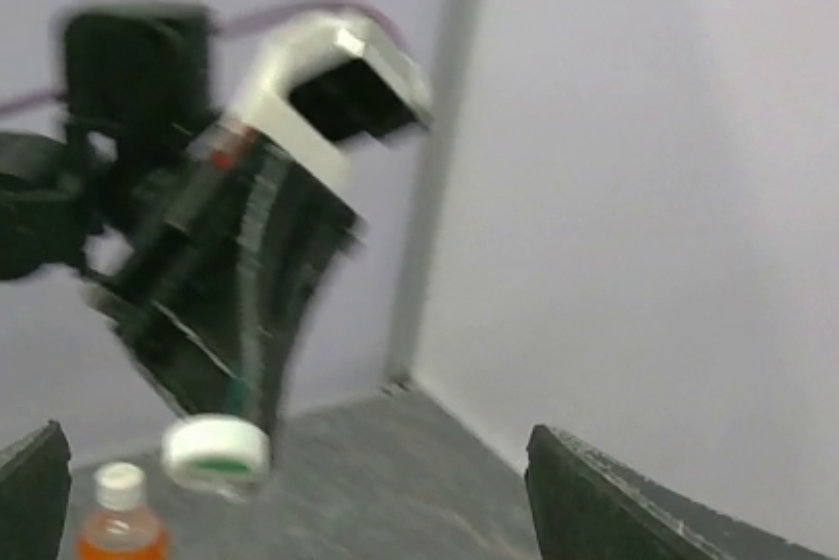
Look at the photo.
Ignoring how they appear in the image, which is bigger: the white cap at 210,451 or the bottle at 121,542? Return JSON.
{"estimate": "bottle"}
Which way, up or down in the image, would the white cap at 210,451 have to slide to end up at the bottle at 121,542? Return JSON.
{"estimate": "down"}
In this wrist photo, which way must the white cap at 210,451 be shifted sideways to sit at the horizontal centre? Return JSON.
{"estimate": "right"}
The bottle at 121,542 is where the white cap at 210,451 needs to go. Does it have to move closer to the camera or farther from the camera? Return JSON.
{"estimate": "farther"}
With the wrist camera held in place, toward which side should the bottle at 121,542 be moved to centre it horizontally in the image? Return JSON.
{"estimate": "right"}
